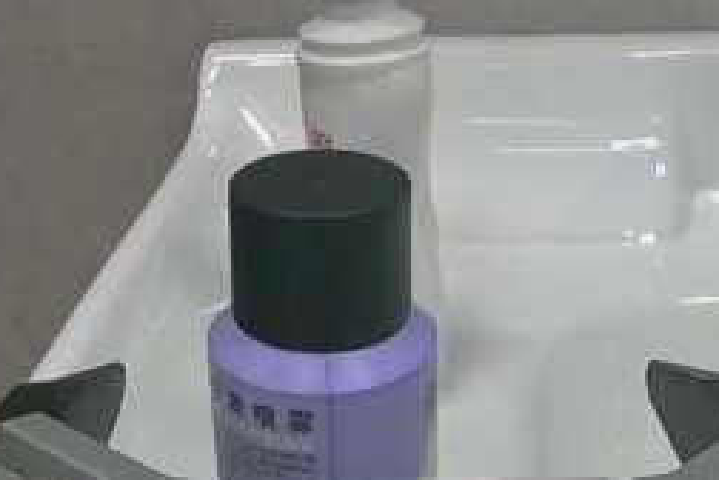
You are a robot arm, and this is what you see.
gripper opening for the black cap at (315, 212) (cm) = 3.1
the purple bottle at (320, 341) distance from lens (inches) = 7.5
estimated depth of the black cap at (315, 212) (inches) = 7.4
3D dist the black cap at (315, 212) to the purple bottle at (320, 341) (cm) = 2.2
